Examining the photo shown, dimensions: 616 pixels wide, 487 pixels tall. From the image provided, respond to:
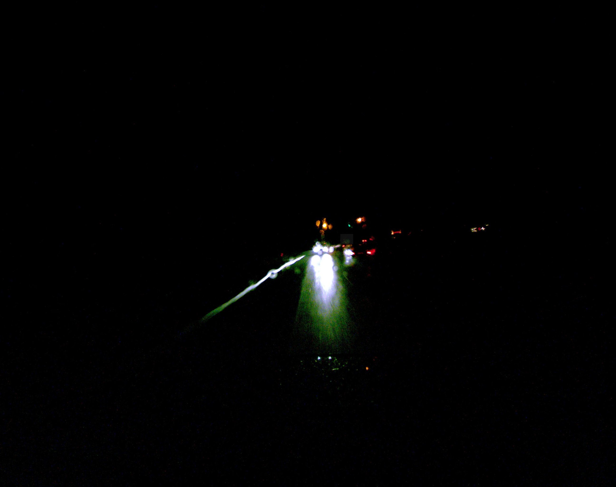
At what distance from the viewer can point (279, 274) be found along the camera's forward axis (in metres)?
12.5

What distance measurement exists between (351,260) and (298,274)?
21.8 ft

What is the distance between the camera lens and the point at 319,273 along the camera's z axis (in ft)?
38.6

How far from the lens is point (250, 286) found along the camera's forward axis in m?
8.22

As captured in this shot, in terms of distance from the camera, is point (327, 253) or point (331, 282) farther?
point (327, 253)

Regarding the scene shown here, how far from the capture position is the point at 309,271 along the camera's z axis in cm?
1269

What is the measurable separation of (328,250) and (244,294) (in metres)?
26.1

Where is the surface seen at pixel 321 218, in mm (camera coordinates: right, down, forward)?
(4548, -9914, 79550)

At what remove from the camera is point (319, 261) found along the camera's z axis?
61.5 feet

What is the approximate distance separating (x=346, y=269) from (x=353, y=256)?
398 cm

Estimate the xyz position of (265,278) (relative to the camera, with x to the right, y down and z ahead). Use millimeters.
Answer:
(-2050, 1543, 10196)

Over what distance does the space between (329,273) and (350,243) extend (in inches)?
1317

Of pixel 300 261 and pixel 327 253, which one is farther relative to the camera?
pixel 327 253

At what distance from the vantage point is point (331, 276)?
1043cm

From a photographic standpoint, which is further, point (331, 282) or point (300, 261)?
point (300, 261)

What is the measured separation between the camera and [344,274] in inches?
436

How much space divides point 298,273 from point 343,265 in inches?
165

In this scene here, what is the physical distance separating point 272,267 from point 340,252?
2083 centimetres

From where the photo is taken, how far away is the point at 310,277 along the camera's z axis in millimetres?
10654

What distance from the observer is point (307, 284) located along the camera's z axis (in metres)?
9.24

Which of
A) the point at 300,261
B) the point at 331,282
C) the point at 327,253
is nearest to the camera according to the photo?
the point at 331,282

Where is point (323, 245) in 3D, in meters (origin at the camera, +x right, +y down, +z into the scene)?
(2.13, -0.02, 33.18)

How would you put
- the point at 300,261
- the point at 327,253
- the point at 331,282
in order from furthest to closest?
the point at 327,253, the point at 300,261, the point at 331,282
